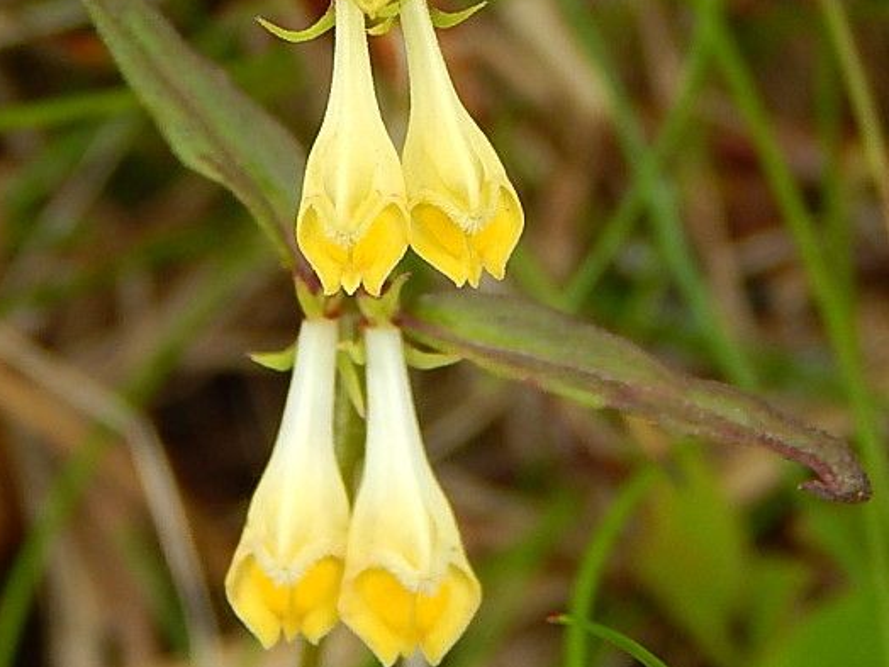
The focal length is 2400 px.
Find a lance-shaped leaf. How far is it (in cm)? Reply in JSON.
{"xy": [623, 379], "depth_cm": 11.0}
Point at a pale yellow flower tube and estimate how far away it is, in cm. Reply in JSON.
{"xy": [402, 530], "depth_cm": 10.5}
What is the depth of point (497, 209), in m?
0.101
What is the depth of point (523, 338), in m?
0.113
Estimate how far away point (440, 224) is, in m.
0.102
